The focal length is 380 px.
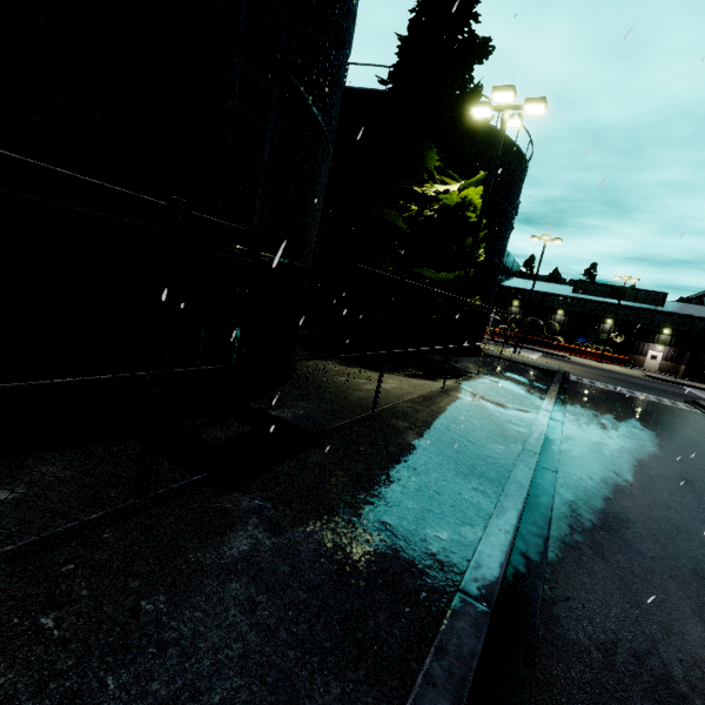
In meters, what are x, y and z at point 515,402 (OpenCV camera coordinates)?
(6.23, 1.93, 14.56)

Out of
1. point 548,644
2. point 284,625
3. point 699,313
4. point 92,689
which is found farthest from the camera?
point 699,313

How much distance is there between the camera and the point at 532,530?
5.24 metres

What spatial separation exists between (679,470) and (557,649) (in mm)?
8873

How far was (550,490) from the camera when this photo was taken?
262 inches

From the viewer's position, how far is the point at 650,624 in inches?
159

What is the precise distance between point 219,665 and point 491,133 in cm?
2318

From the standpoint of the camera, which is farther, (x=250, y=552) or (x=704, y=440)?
(x=704, y=440)

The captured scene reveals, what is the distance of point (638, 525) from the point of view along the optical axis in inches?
244

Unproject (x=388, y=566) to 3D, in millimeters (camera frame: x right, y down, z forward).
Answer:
(399, 2429, 4275)

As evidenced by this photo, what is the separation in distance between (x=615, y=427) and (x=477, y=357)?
1137 cm

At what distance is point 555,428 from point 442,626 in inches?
369

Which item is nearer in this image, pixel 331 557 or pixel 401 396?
pixel 331 557

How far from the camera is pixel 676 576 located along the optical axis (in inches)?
197

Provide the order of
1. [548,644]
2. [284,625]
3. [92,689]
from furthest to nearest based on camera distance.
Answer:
1. [548,644]
2. [284,625]
3. [92,689]

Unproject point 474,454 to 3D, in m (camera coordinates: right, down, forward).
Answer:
(2.64, 2.22, 8.26)

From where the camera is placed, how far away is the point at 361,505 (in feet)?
16.7

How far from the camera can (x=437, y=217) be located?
50.1 feet

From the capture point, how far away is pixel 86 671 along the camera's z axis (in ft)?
8.26

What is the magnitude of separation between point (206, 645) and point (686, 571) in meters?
6.11

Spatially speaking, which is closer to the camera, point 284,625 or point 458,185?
point 284,625

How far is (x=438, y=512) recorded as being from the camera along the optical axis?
567cm

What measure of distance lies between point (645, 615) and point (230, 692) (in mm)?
4332
